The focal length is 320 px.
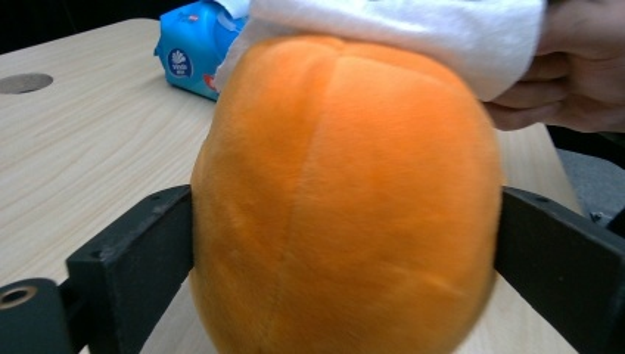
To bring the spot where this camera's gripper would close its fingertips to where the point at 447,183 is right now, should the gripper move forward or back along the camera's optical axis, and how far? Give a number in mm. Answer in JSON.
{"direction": "back", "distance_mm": 45}

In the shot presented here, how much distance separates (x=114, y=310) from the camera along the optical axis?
56 mm

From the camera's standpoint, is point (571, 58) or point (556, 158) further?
point (556, 158)

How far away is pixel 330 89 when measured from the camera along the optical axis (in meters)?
0.066

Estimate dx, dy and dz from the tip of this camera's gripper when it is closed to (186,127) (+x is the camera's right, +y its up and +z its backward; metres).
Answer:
(-0.121, 0.052, -0.169)

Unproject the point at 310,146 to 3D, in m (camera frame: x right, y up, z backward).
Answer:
(0.000, 0.006, -0.065)

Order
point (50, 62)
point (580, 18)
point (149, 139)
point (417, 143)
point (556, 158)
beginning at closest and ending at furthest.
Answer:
point (417, 143)
point (580, 18)
point (149, 139)
point (556, 158)
point (50, 62)

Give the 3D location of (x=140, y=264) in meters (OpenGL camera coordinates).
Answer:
(-0.034, -0.017, -0.063)

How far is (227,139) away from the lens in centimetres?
7.4

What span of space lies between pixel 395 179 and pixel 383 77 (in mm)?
22

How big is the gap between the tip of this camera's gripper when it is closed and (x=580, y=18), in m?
0.121

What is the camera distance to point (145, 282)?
2.54 inches

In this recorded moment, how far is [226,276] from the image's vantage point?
74mm

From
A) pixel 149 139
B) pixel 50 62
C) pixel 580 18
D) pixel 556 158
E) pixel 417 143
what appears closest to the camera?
pixel 417 143

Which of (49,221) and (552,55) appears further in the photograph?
(49,221)

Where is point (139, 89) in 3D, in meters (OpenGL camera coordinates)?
(-0.180, 0.091, -0.330)

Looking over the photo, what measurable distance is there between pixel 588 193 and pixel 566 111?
61.78 inches

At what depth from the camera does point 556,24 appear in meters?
0.127

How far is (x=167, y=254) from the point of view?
2.87 inches

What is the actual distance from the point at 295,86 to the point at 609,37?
0.479 feet

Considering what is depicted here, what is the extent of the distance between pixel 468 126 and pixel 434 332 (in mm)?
47

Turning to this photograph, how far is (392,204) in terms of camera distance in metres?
0.065

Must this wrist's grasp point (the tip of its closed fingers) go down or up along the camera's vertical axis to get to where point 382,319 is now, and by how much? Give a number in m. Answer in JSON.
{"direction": "down", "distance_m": 0.022}

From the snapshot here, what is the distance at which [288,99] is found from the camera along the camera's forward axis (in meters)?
0.068

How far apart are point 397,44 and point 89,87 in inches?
13.64

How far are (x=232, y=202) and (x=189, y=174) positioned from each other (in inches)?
7.08

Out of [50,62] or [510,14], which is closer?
[510,14]
